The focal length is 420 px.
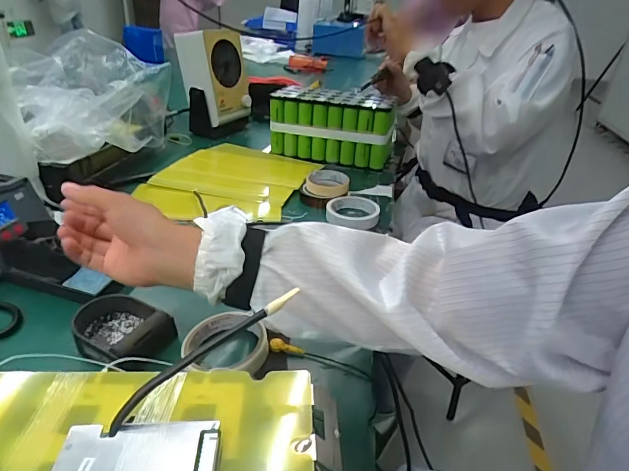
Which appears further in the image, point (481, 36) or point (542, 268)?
point (481, 36)

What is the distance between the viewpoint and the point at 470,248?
31.0 centimetres

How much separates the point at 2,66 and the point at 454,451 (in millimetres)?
1273

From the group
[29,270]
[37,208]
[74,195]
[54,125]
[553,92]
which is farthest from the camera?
[553,92]

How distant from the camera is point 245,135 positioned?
3.614 ft

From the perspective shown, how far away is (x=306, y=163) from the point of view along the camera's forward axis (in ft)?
3.06

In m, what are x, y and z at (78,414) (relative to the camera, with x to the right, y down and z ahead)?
(-0.139, 0.105, 0.249)

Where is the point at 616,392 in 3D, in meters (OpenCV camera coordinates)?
(0.191, 0.099, 0.267)

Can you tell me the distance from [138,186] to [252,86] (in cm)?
70.1

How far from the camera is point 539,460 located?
110.8 cm

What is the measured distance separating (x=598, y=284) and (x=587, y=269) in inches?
0.42

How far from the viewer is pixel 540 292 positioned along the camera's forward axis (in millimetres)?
269

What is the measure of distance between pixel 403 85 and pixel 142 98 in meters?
0.68

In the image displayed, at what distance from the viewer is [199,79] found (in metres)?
1.03

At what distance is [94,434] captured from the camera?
0.23 meters

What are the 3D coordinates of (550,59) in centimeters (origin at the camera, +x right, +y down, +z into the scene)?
(43.6, -32.4, 77.9)

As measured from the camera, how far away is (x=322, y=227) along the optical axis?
35.4 centimetres

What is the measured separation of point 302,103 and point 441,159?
36.6cm

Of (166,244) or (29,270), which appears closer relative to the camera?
(166,244)

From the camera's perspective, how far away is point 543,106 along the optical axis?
2.575 feet

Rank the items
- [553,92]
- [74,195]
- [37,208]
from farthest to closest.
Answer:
[553,92] > [37,208] > [74,195]

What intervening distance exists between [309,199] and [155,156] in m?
0.45

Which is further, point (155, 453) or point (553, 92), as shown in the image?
point (553, 92)
